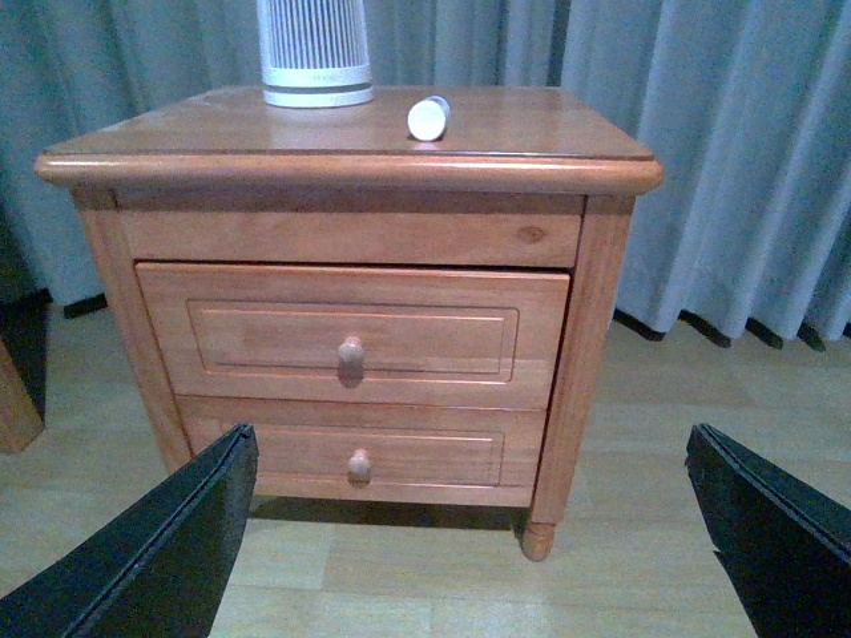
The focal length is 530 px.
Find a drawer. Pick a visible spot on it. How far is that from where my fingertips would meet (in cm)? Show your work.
Where the fingertips would meet: at (467, 444), depth: about 10.0 cm
Drawer: at (353, 335), depth: about 47.8 cm
Forward = object depth - fingertip depth = 47.8 - 10.0 = 37.8 cm
Right of the fingertips: about -7.3 cm
Down from the fingertips: about -1.3 cm
Total distance = sqrt(forward^2 + right^2 + down^2) = sqrt(37.8^2 + (-7.3)^2 + (-1.3)^2) = 38.5 cm
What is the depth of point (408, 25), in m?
0.88
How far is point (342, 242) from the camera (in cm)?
43.3
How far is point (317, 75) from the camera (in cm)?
55.6
